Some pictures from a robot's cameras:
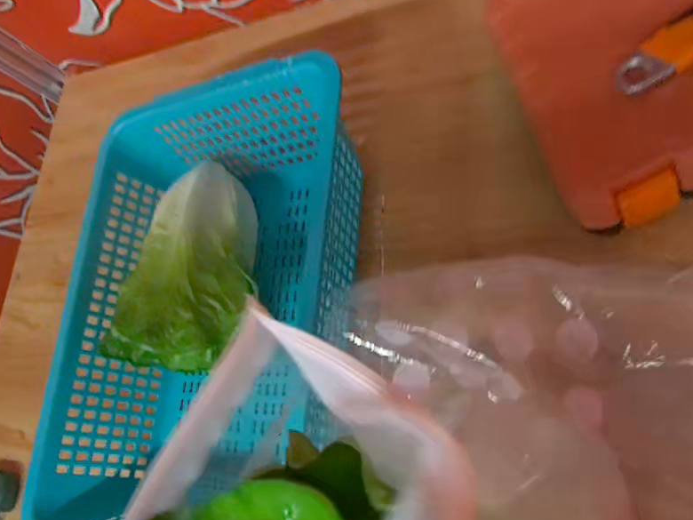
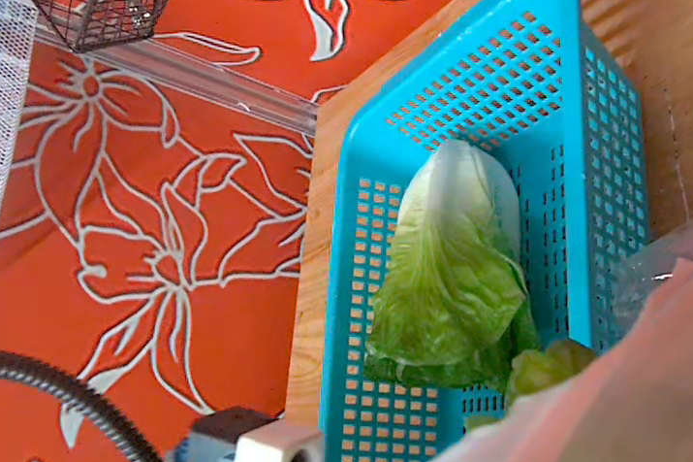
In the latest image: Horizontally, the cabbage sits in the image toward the right.
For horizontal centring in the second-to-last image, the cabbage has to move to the right.
